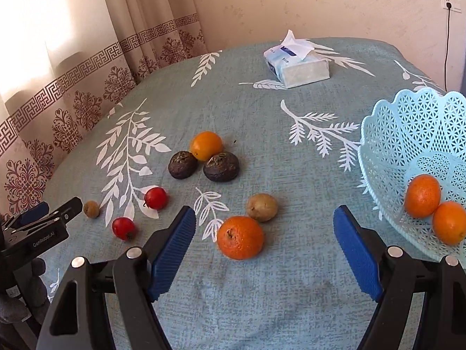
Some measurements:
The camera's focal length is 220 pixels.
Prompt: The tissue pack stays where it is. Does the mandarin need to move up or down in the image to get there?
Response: up

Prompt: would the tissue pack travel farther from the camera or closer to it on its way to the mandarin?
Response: closer

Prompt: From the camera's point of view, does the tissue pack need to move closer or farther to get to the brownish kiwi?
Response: closer

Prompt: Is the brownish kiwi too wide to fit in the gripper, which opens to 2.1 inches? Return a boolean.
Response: false

